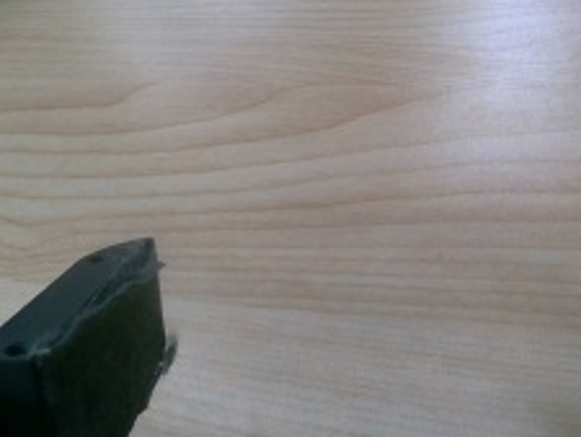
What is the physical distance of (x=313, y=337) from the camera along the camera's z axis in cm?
12.9

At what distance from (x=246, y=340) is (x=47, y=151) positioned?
0.340ft

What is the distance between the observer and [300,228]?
0.495 ft

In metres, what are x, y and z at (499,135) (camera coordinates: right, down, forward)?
(0.061, -0.024, 0.160)

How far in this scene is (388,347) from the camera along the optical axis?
0.406ft

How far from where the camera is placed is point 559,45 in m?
0.183

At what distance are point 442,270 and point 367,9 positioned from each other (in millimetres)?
124

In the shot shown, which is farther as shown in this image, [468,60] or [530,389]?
[468,60]

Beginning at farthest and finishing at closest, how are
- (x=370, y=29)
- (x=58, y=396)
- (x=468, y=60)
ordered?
(x=370, y=29) > (x=468, y=60) > (x=58, y=396)

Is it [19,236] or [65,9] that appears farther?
[65,9]

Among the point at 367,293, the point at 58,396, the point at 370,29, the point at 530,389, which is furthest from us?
the point at 370,29

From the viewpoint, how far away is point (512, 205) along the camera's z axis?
5.63 inches

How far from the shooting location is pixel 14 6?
0.266 meters

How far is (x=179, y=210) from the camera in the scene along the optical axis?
0.535 ft

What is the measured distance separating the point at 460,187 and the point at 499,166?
0.013 meters

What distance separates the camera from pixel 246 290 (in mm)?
141

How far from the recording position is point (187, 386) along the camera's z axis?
0.417ft

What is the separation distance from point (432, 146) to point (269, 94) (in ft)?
0.196

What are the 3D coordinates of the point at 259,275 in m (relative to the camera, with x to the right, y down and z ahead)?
(-0.007, 0.014, 0.143)

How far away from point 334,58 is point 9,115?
11.7 centimetres

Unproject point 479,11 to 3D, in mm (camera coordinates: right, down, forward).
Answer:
(70, -76, 203)

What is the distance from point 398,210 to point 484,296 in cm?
3.3

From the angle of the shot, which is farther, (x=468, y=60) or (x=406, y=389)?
(x=468, y=60)
